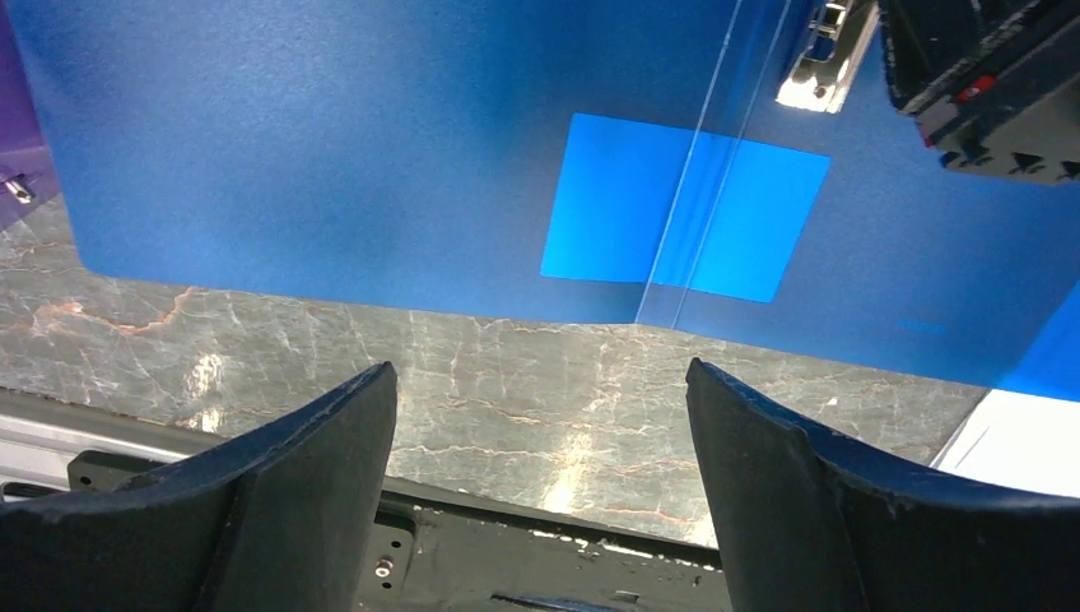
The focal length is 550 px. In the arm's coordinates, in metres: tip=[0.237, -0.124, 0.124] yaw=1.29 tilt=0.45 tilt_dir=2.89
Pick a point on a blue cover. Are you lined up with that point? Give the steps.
Blue cover: pixel (327, 149)
Spot straight below the gripper: (546, 243)
Gap right in the picture ≈ -0.093 m
Gap up in the picture ≈ 0.042 m
Picture right, in the arm's axes = (cos(yaw), sin(yaw)) = (cos(1.29), sin(1.29)) = (0.277, 0.961)
Picture up, in the arm's axes = (-sin(yaw), cos(yaw)) = (-0.961, 0.277)
Move = gap right × picture right + gap up × picture up = -0.093 × (0.277, 0.961) + 0.042 × (-0.961, 0.277) = (-0.066, -0.078) m
New position = tip + move = (0.237, -0.124) + (-0.066, -0.078) = (0.171, -0.202) m
Distance to move = √((-0.066)² + (-0.078)²) = 0.102 m
Lined up (within 0.02 m)? 0.102 ≥ 0.02, so no
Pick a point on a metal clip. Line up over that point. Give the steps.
Metal clip: pixel (819, 82)
Spot straight below the gripper: (546, 243)
Gap right in the picture ≈ 0.107 m
Gap up in the picture ≈ 0.070 m
Picture right, in the arm's axes = (cos(yaw), sin(yaw)) = (cos(1.29), sin(1.29)) = (0.277, 0.961)
Picture up, in the arm's axes = (-sin(yaw), cos(yaw)) = (-0.961, 0.277)
Move = gap right × picture right + gap up × picture up = 0.107 × (0.277, 0.961) + 0.070 × (-0.961, 0.277) = (-0.038, 0.122) m
New position = tip + move = (0.237, -0.124) + (-0.038, 0.122) = (0.199, -0.002) m
Distance to move = √((-0.038)² + 0.122²) = 0.128 m
Lined up before moving (within 0.02 m)? 0.128 ≥ 0.02, so no
